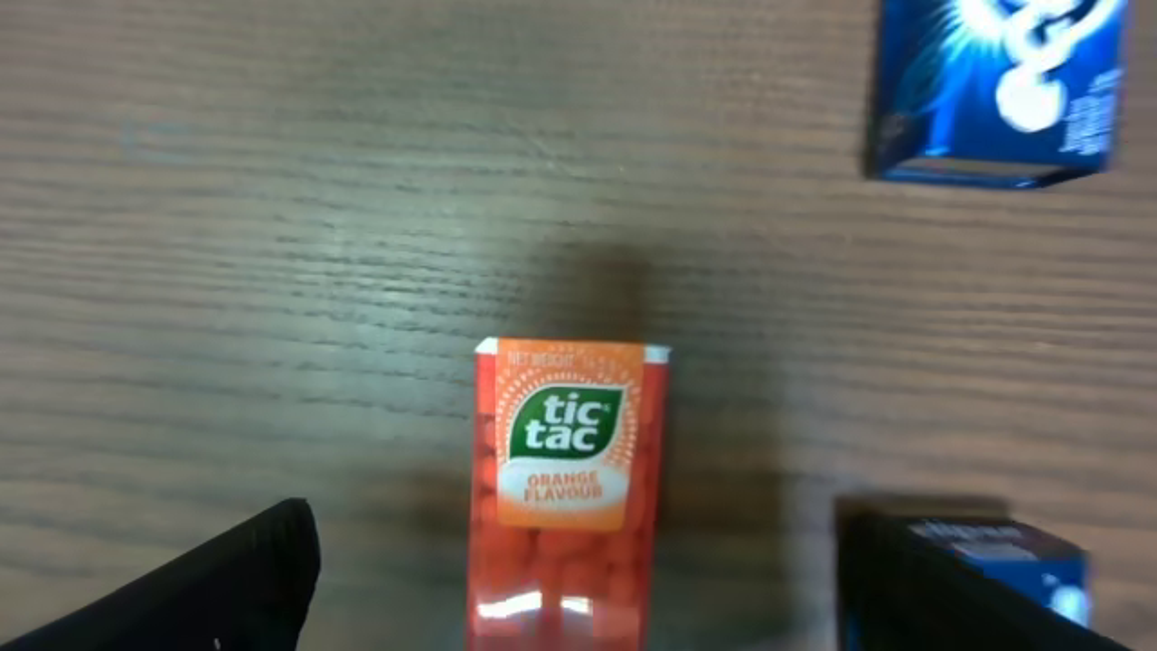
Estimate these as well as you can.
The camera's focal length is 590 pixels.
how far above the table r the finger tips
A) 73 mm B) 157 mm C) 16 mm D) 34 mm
D
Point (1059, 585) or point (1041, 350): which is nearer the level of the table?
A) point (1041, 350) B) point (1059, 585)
A
